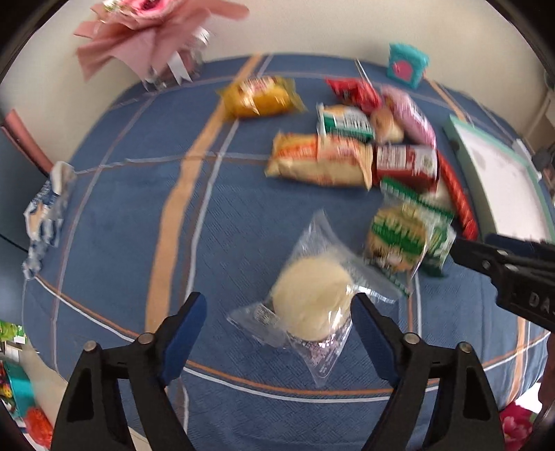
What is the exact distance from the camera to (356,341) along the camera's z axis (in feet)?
0.462

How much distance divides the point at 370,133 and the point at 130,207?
28.4cm

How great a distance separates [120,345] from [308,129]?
0.314 meters

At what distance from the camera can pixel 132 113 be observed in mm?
309

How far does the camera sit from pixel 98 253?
7.29 inches

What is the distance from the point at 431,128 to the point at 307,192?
18.6cm

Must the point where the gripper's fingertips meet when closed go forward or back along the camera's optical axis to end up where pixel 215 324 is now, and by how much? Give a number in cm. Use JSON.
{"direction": "forward", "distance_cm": 2.3}

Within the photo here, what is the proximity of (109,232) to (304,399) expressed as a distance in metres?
0.261

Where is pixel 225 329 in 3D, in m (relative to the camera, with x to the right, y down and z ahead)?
(-0.039, 0.070, 0.151)

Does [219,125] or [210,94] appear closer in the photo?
[219,125]

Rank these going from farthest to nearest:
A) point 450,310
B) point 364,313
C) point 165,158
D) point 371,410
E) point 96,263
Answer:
point 165,158, point 96,263, point 450,310, point 371,410, point 364,313

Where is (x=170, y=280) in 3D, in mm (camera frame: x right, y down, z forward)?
(-94, 37, 170)

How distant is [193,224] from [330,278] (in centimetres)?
13.3

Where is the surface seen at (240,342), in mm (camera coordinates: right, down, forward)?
(-27, 79, 146)

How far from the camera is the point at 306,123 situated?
0.776 feet

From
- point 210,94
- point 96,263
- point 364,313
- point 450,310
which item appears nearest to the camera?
point 364,313

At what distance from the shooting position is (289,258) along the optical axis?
171 millimetres

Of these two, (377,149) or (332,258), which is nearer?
(332,258)

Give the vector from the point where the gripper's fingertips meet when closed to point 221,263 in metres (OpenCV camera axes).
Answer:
(-0.046, -0.014, 0.043)

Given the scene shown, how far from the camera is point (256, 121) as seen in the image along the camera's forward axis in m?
0.244

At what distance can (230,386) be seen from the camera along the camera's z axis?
0.132m

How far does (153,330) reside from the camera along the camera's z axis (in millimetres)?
152

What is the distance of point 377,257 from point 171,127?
316 millimetres

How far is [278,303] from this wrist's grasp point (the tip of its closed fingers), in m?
0.006

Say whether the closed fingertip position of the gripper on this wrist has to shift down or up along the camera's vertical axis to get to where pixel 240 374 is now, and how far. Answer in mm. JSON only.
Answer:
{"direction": "down", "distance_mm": 68}

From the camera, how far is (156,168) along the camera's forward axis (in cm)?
22.6

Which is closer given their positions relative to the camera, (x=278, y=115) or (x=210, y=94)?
(x=278, y=115)
